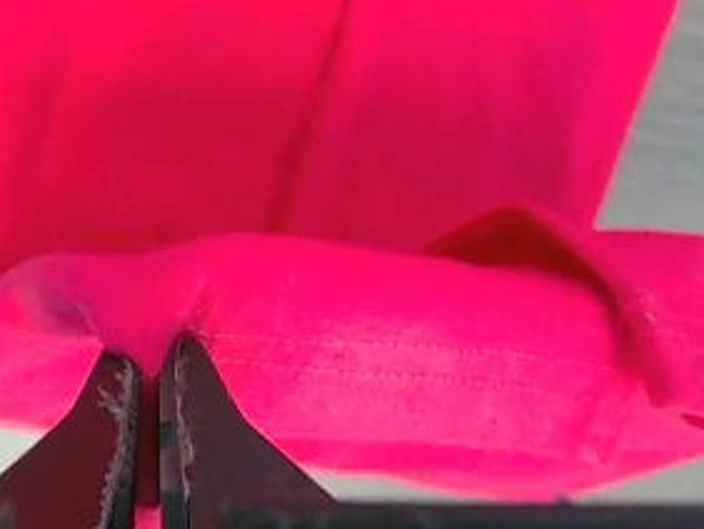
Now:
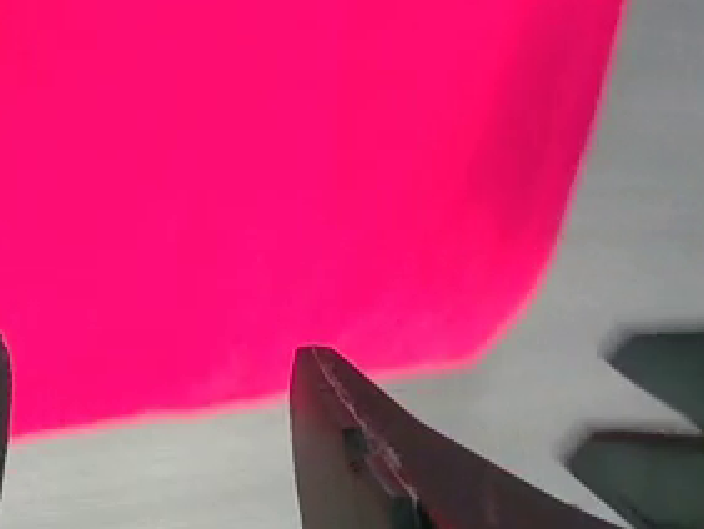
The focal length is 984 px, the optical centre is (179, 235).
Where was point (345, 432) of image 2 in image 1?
on the gripper
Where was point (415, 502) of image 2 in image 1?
on the gripper
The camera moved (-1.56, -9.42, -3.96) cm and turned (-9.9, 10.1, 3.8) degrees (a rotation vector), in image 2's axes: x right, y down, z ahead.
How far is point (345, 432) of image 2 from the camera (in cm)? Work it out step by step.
Same point in image 1: it moves with the camera, so can't triangulate
Estimated depth ~ 10.3 cm
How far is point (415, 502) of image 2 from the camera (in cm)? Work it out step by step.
Same point in image 1: it moves with the camera, so can't triangulate
Estimated depth ~ 8.3 cm
